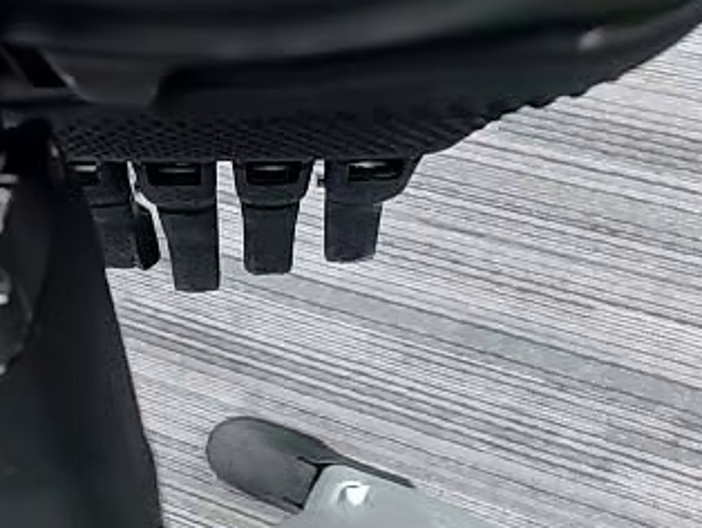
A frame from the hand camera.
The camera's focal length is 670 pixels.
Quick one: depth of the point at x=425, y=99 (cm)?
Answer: 7.6 centimetres.
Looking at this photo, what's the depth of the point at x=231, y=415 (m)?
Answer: 0.598 metres.
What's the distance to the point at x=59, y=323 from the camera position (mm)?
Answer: 66 millimetres.
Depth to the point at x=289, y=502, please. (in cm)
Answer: 58.2 centimetres.
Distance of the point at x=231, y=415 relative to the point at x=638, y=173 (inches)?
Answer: 15.4 inches.
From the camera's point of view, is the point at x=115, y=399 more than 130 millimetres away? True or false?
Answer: False.
